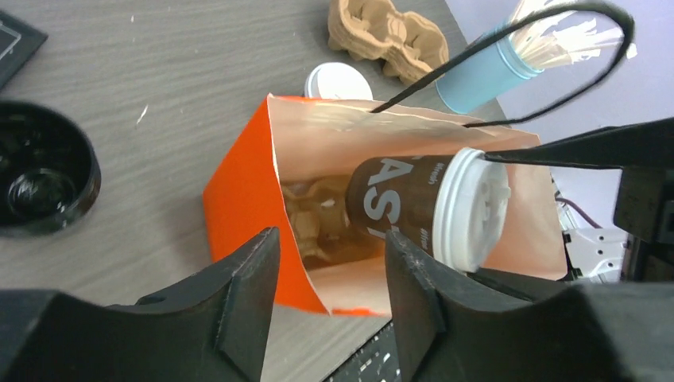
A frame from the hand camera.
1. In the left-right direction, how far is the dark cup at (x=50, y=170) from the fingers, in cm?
25.0 cm left, more or less.
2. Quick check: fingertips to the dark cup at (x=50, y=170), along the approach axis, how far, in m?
0.125 m.
